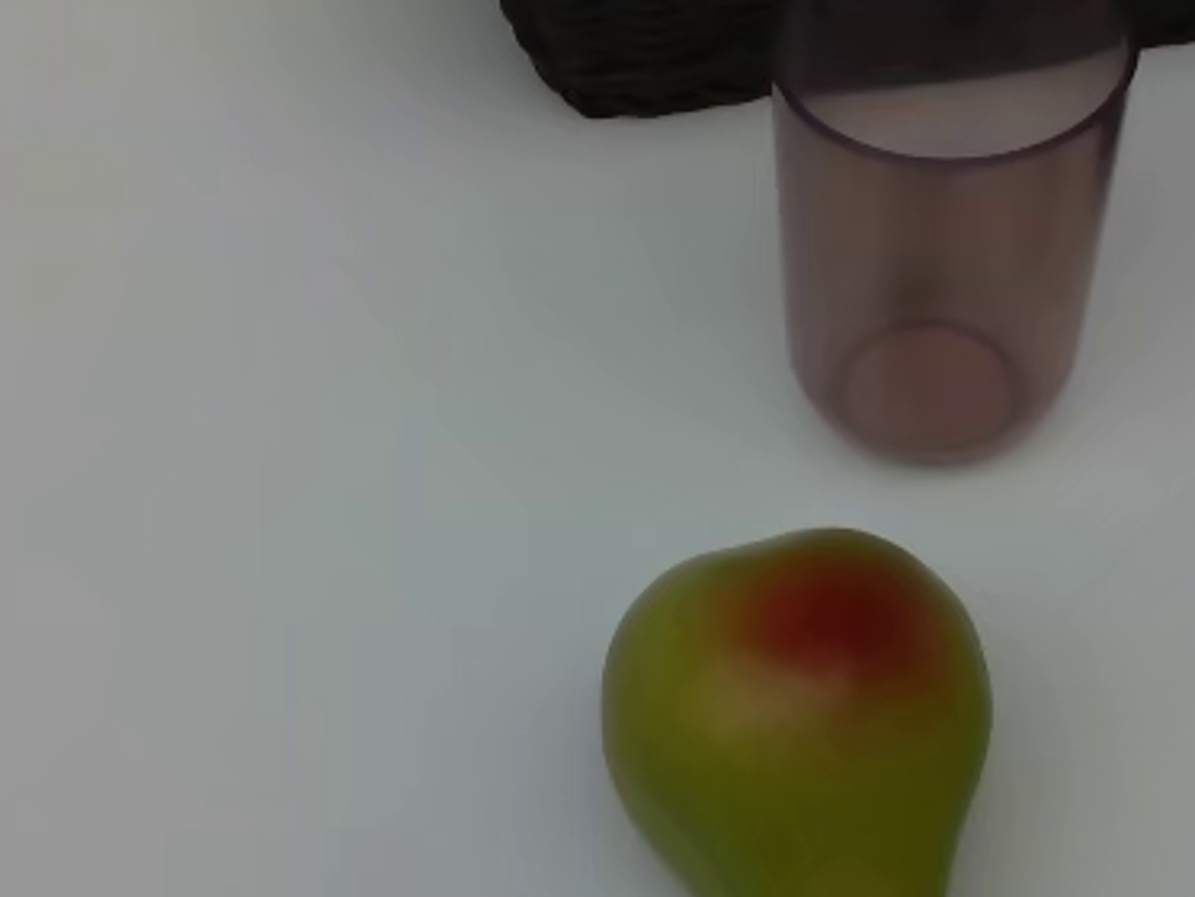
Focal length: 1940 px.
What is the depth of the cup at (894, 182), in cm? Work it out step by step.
Actual size ~ 6.5 cm
Edges: (780, 159), (1100, 225)
Size in pixels = sqrt((1100 - 780)**2 + (225 - 159)**2) = 327 px
Distance = focal length * actual size / size in pixels = 1940 * 6.5 / 327 = 38.6 cm
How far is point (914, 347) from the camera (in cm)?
39.6
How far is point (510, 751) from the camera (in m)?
0.399
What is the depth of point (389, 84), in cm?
51.8
